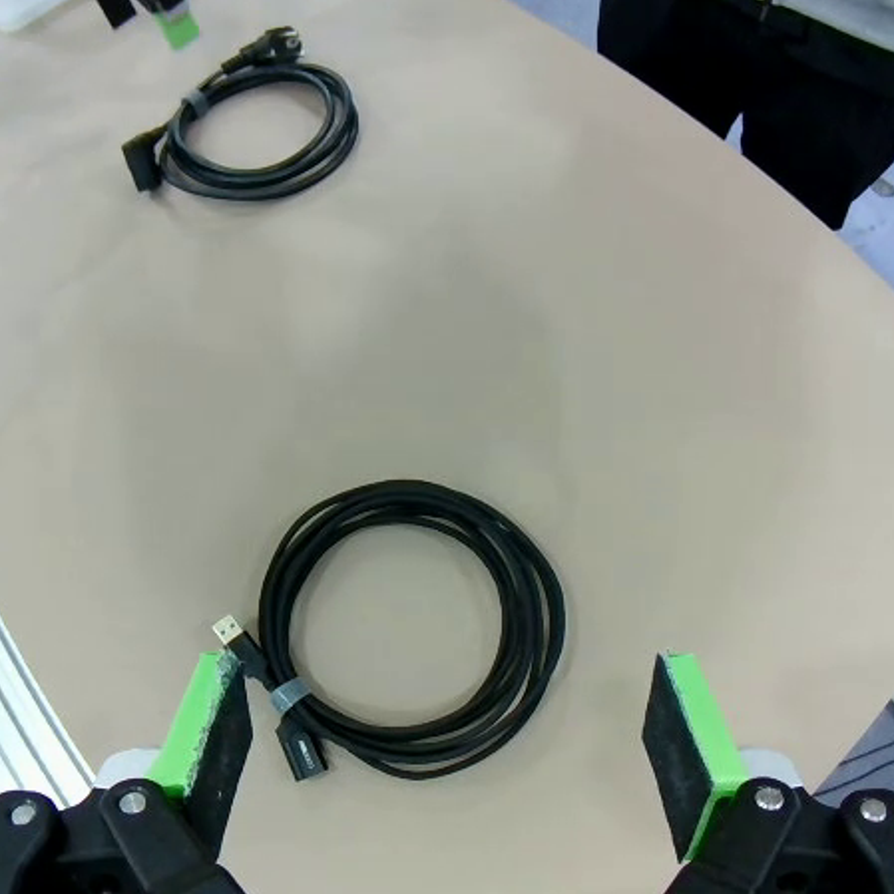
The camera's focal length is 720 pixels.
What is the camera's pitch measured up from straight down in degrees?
21
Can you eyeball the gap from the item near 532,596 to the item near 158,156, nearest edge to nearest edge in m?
0.222
